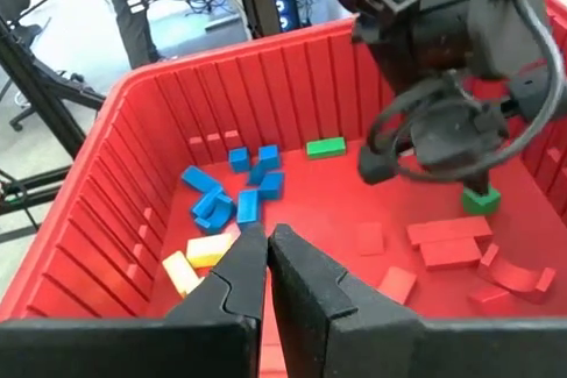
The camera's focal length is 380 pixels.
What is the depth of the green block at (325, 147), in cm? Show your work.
True span ~ 5.4 cm
Endpoints: (306, 151), (345, 145)
Apparent span = sqrt((345 - 306)**2 + (151 - 145)**2) = 39 px
Depth = focal length * true span / apparent span = 380 * 5.4 / 39 = 52.6 cm
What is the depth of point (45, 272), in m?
0.31
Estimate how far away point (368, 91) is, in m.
0.49
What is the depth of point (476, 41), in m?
0.25
